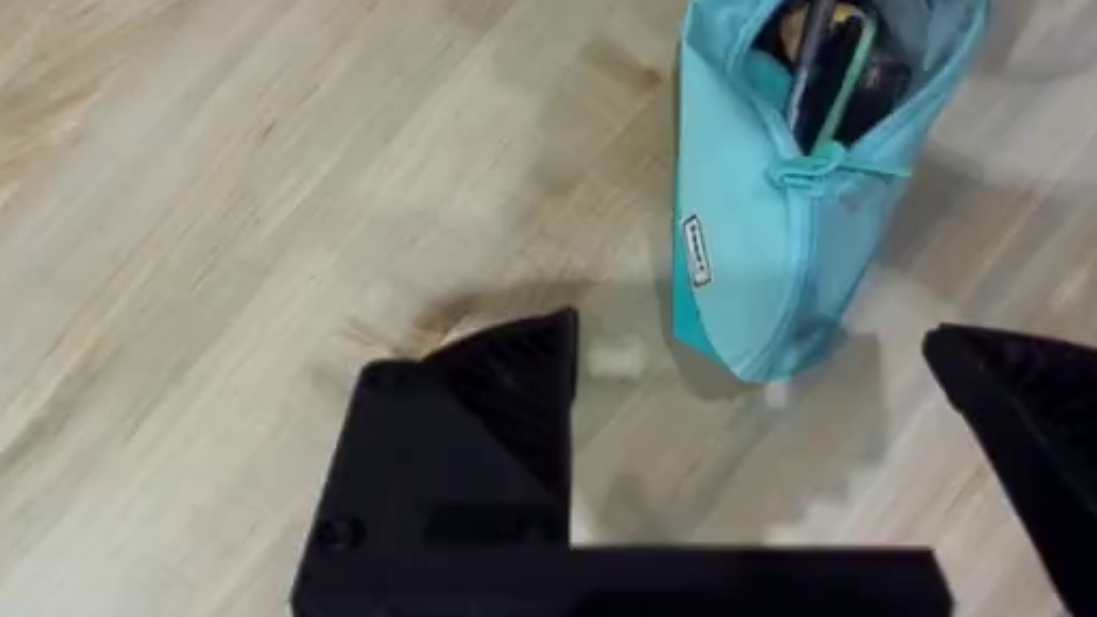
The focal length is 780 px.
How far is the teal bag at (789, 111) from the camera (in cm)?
34.2
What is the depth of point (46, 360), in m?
0.411
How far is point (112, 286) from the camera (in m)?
0.414
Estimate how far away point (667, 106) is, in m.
0.417
